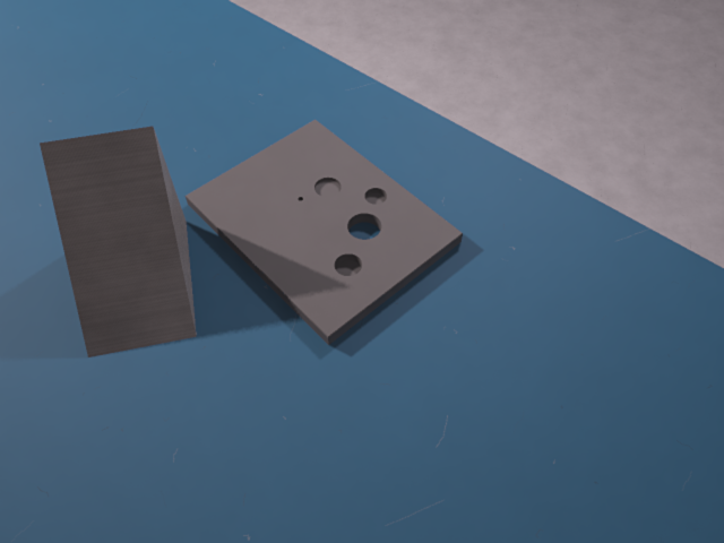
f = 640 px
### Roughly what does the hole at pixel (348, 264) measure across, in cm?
1.9

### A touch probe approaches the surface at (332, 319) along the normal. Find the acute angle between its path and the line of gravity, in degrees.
0

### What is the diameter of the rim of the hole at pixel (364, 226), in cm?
2.4

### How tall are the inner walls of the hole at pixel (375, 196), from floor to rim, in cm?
0.5

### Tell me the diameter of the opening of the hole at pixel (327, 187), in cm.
2.0

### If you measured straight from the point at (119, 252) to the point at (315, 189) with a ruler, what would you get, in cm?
14.8

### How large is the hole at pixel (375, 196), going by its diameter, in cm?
1.6

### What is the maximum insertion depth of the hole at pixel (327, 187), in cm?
0.3

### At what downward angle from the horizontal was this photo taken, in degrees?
54

